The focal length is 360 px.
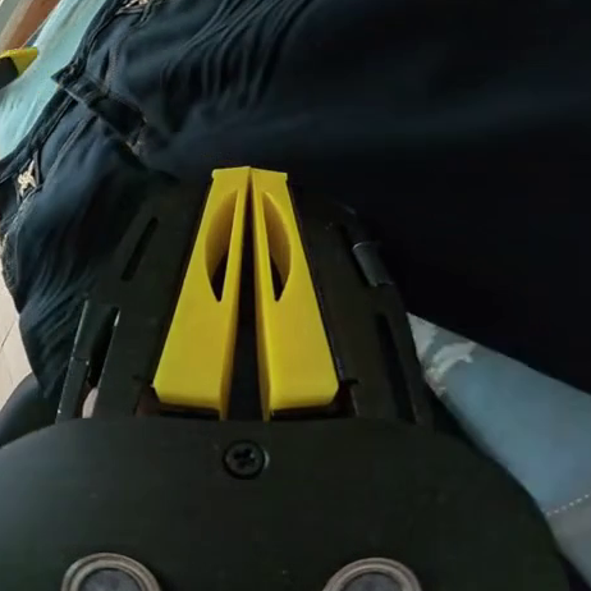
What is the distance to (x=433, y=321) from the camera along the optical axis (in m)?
0.206

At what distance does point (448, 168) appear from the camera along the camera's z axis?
0.631 feet

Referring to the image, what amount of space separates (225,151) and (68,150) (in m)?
0.251

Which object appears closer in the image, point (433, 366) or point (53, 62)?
point (433, 366)

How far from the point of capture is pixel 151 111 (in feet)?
0.904

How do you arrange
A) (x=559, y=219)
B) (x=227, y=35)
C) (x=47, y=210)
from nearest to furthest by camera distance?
(x=559, y=219), (x=227, y=35), (x=47, y=210)

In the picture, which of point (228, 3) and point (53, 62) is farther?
point (53, 62)

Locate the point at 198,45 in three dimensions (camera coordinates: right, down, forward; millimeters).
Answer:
(-84, -218, 258)

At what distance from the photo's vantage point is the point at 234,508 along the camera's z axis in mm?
50

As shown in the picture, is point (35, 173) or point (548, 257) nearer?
point (548, 257)

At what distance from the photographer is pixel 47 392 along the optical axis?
13.88 inches

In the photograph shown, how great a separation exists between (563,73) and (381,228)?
0.148 meters

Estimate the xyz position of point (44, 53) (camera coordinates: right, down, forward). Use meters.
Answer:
(-0.454, -0.407, 0.438)

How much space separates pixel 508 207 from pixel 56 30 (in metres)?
0.733

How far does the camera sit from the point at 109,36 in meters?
0.320

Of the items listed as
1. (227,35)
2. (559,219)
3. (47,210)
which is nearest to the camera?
(559,219)

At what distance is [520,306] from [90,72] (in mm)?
483

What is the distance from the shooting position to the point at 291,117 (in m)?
0.225

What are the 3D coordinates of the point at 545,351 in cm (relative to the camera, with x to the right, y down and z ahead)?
(14.0, 4.0, 18.2)

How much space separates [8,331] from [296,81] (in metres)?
2.162

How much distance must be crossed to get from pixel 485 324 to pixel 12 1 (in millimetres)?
897

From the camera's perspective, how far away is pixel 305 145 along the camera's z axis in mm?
220

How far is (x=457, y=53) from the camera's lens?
7.09 inches
